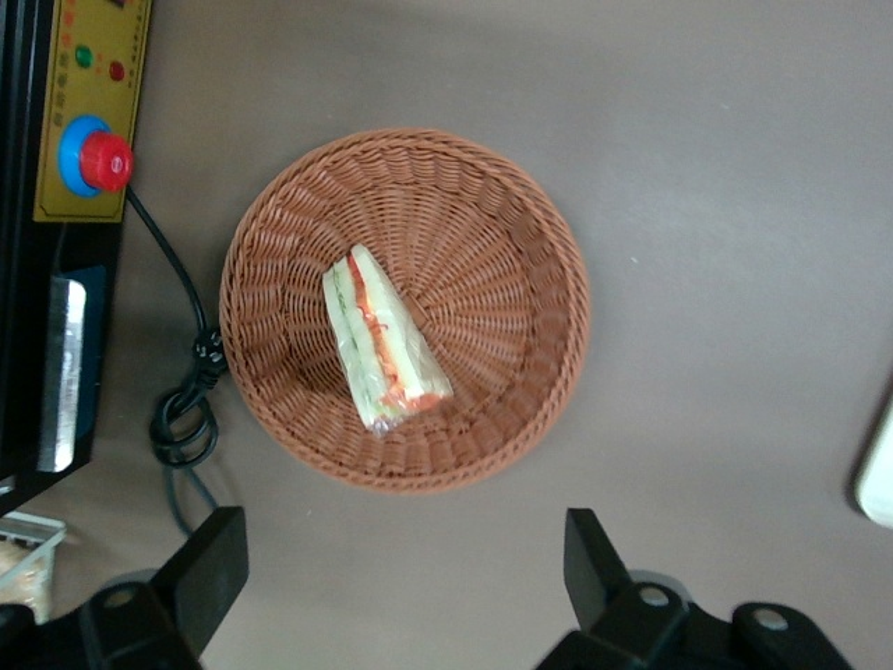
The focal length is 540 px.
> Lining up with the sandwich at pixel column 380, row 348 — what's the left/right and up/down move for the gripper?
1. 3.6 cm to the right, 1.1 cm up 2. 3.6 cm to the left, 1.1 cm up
2
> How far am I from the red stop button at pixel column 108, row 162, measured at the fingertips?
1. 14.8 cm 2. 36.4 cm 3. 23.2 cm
2
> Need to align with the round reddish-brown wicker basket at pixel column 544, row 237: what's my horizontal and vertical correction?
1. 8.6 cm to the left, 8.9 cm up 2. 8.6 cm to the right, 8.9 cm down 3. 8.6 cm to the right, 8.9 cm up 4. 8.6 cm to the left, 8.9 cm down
3
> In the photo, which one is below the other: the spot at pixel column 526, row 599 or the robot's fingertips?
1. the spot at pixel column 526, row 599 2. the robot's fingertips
1
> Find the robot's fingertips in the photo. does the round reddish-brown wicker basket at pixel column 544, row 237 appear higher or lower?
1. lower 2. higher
2
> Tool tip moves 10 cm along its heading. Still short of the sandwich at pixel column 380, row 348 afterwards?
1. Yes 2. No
1
